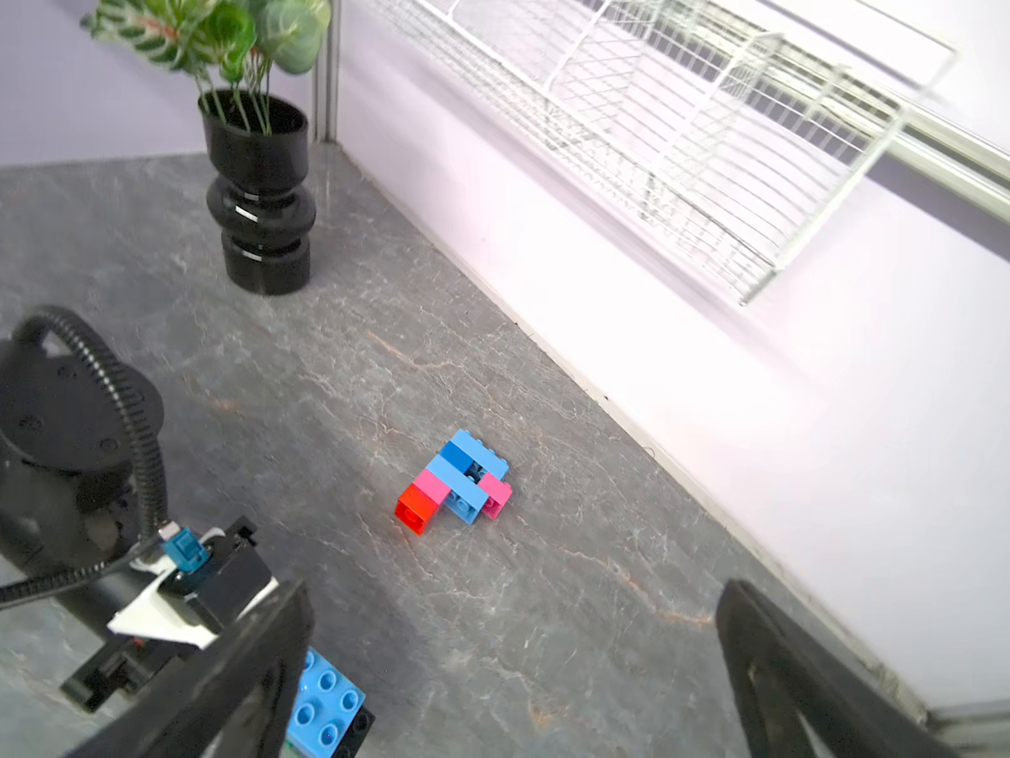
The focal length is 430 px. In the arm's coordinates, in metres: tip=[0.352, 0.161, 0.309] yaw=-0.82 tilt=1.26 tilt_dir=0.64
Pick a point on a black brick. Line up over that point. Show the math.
Black brick: pixel (360, 728)
Spot straight below the gripper: (375, 751)
Error right in the image ~ -0.018 m
Error up in the image ~ 0.002 m
Image right, in the arm's axes = (cos(yaw), sin(yaw)) = (cos(-0.82), sin(-0.82)) = (0.682, -0.731)
Image up, in the arm's axes = (-sin(yaw), cos(yaw)) = (0.731, 0.682)
Move = error right * image right + error up * image up = -0.018 * (0.682, -0.731) + 0.002 * (0.731, 0.682) = (-0.011, 0.015) m
New position = tip + move = (0.352, 0.161) + (-0.011, 0.015) = (0.341, 0.176) m
Length of the move = sqrt((-0.011)**2 + 0.015**2) = 0.019 m
Already lined up (within 0.02 m)? 0.019 < 0.02, so yes
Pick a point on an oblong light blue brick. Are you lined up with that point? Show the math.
Oblong light blue brick: pixel (320, 709)
Spot straight below the gripper: (375, 751)
Error right in the image ~ -0.041 m
Error up in the image ~ 0.006 m
Image right, in the arm's axes = (cos(yaw), sin(yaw)) = (cos(-0.82), sin(-0.82)) = (0.682, -0.731)
Image up, in the arm's axes = (-sin(yaw), cos(yaw)) = (0.731, 0.682)
Move = error right * image right + error up * image up = -0.041 * (0.682, -0.731) + 0.006 * (0.731, 0.682) = (-0.024, 0.034) m
New position = tip + move = (0.352, 0.161) + (-0.024, 0.034) = (0.328, 0.195) m
Length of the move = sqrt((-0.024)**2 + 0.034**2) = 0.042 m
Lined up (within 0.02 m)? 0.042 >= 0.02, so no
